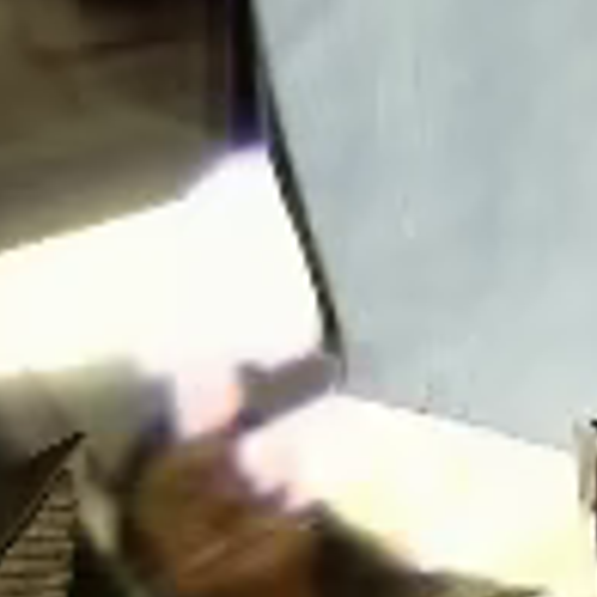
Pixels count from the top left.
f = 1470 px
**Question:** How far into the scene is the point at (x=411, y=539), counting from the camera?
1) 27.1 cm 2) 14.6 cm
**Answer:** 1

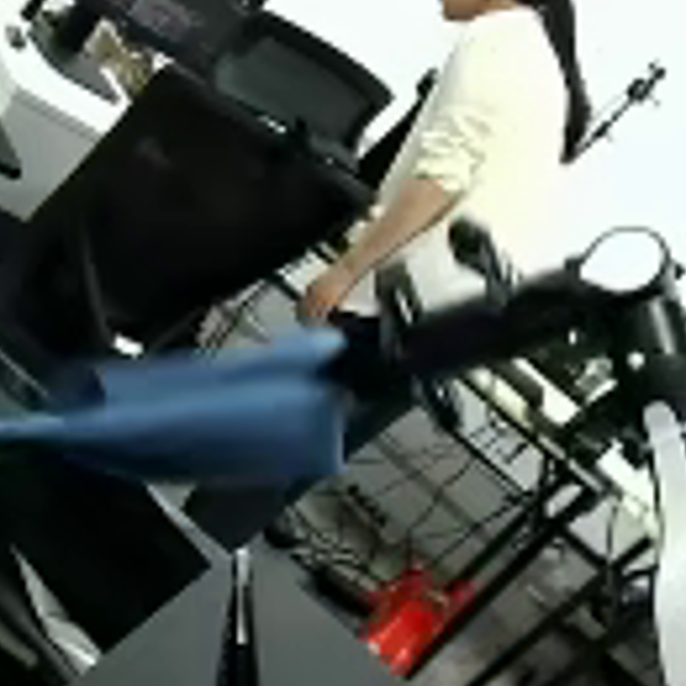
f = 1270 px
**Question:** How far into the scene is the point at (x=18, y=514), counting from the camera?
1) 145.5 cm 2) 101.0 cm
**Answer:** 2

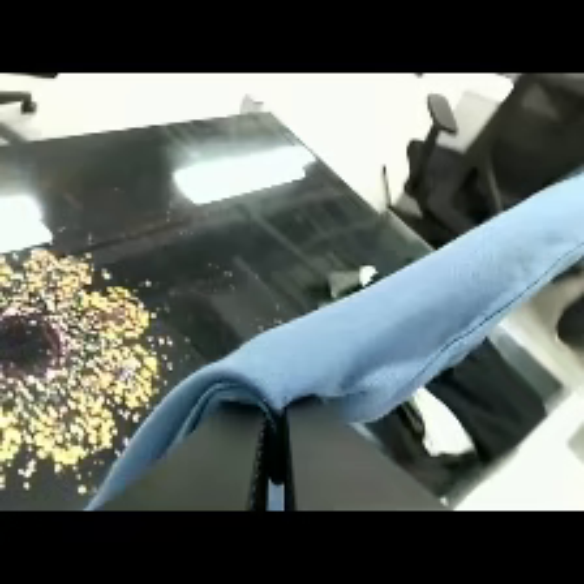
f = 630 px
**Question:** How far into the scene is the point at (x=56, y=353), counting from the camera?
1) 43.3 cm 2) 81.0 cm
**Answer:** 2

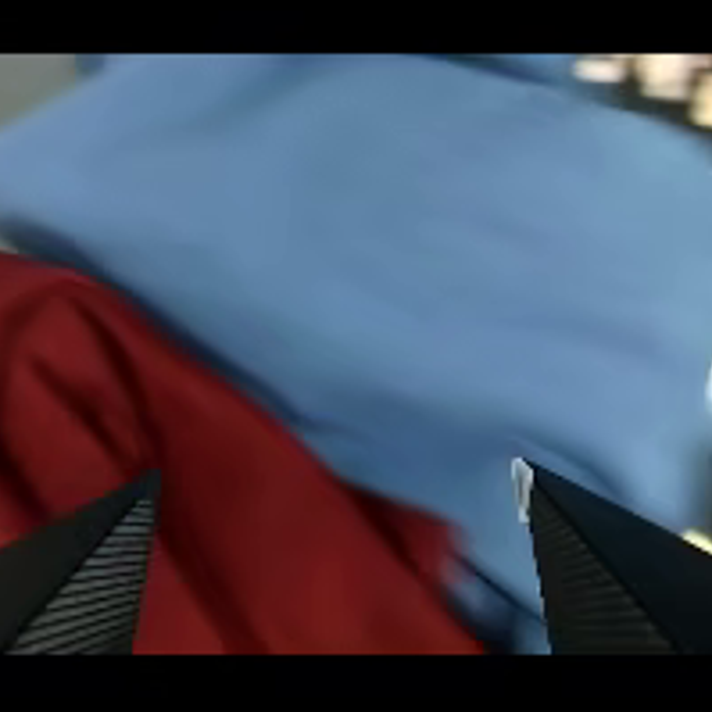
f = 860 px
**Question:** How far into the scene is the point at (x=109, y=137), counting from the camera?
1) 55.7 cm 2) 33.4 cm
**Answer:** 2

